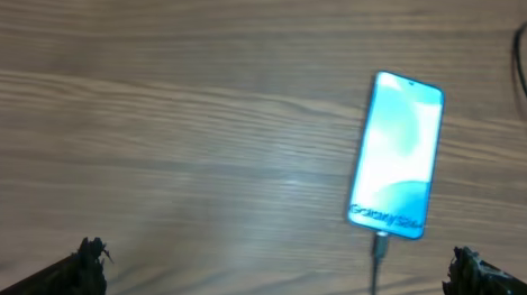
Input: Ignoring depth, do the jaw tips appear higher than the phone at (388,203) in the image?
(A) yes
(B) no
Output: (B)
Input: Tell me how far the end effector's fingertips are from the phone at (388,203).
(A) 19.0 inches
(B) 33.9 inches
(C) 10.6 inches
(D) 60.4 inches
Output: (C)
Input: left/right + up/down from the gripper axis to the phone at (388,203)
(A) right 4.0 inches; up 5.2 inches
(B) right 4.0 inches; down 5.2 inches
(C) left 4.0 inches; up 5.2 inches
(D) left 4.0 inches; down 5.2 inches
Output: (B)
